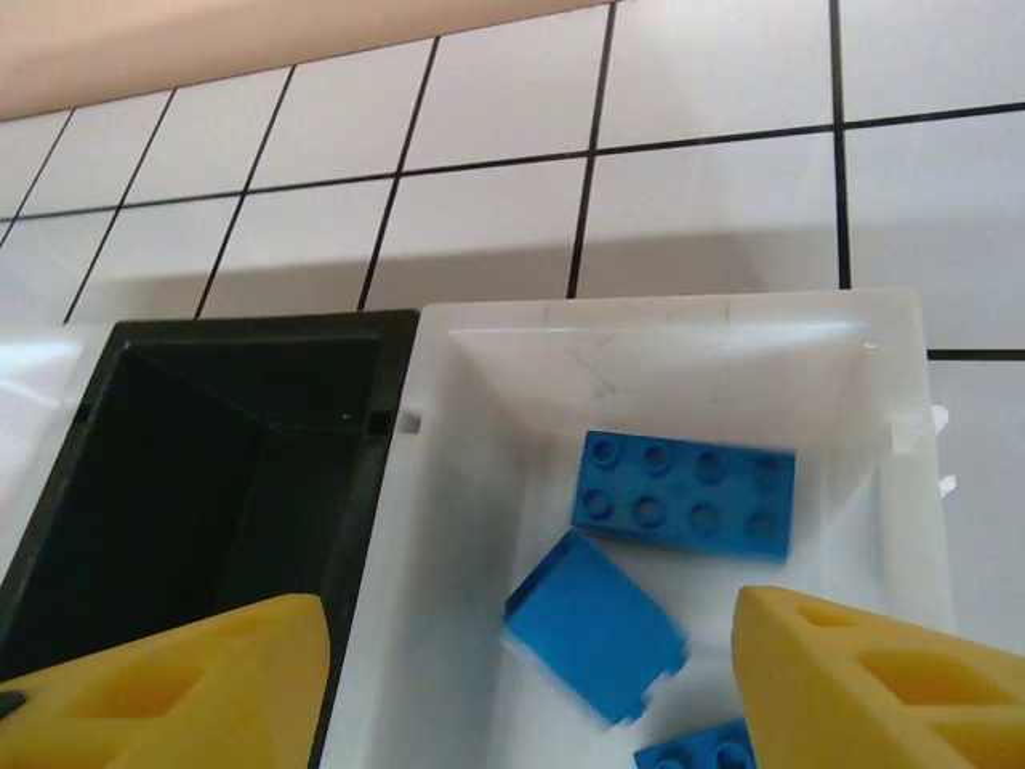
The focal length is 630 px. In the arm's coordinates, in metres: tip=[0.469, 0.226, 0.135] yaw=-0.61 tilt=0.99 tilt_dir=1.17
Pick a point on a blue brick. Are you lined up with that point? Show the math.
Blue brick: at (721, 745)
Going straight down, the gripper lands at: (628, 668)
Error right in the image ≈ 0.020 m
Error up in the image ≈ -0.018 m
Image right, in the arm's axes = (cos(yaw), sin(yaw)) = (cos(-0.61), sin(-0.61)) = (0.820, -0.573)
Image up, in the arm's axes = (-sin(yaw), cos(yaw)) = (0.573, 0.820)
Move = error right · image right + error up · image up = 0.020 · (0.820, -0.573) + (-0.018) · (0.573, 0.820) = (0.006, -0.026) m
New position = tip + move = (0.469, 0.226) + (0.006, -0.026) = (0.475, 0.200) m
Length of the move = √(0.006² + (-0.026)²) = 0.027 m
Lined up (within 0.02 m)? 0.027 ≥ 0.02, so no
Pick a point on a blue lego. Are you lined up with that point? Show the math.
Blue lego: at (593, 625)
Going straight down, the gripper lands at: (628, 668)
Error right in the image ≈ -0.008 m
Error up in the image ≈ 0.011 m
Image right, in the arm's axes = (cos(yaw), sin(yaw)) = (cos(-0.61), sin(-0.61)) = (0.820, -0.573)
Image up, in the arm's axes = (-sin(yaw), cos(yaw)) = (0.573, 0.820)
Move = error right · image right + error up · image up = -0.008 · (0.820, -0.573) + 0.011 · (0.573, 0.820) = (0.000, 0.014) m
New position = tip + move = (0.469, 0.226) + (0.000, 0.014) = (0.469, 0.240) m
Length of the move = √(0.000² + 0.014²) = 0.014 m
Lined up (within 0.02 m)? 0.014 < 0.02, so yes
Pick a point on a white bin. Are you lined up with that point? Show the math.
White bin: at (817, 375)
Going straight down, the gripper lands at: (628, 668)
Error right in the image ≈ 0.058 m
Error up in the image ≈ 0.062 m
Image right, in the arm's axes = (cos(yaw), sin(yaw)) = (cos(-0.61), sin(-0.61)) = (0.820, -0.573)
Image up, in the arm's axes = (-sin(yaw), cos(yaw)) = (0.573, 0.820)
Move = error right · image right + error up · image up = 0.058 · (0.820, -0.573) + 0.062 · (0.573, 0.820) = (0.083, 0.018) m
New position = tip + move = (0.469, 0.226) + (0.083, 0.018) = (0.552, 0.244) m
Length of the move = √(0.083² + 0.018²) = 0.085 m
Lined up (within 0.02 m)? 0.085 ≥ 0.02, so no
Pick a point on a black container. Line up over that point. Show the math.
Black container: at (212, 489)
Going straight down, the gripper lands at: (628, 668)
Error right in the image ≈ -0.157 m
Error up in the image ≈ 0.071 m
Image right, in the arm's axes = (cos(yaw), sin(yaw)) = (cos(-0.61), sin(-0.61)) = (0.820, -0.573)
Image up, in the arm's axes = (-sin(yaw), cos(yaw)) = (0.573, 0.820)
Move = error right · image right + error up · image up = -0.157 · (0.820, -0.573) + 0.071 · (0.573, 0.820) = (-0.088, 0.148) m
New position = tip + move = (0.469, 0.226) + (-0.088, 0.148) = (0.381, 0.374) m
Length of the move = √((-0.088)² + 0.148²) = 0.172 m
Lined up before moving (within 0.02 m)? 0.172 ≥ 0.02, so no
